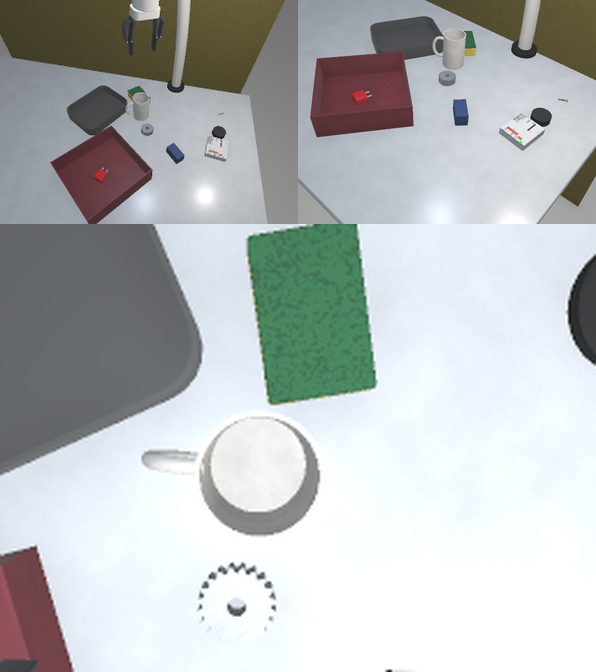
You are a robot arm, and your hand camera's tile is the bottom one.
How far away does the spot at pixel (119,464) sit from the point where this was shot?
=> It's 51.9 centimetres away.
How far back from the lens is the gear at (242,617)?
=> I'd estimate 50.5 centimetres.
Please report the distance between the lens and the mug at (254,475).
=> It's 52.1 centimetres away.
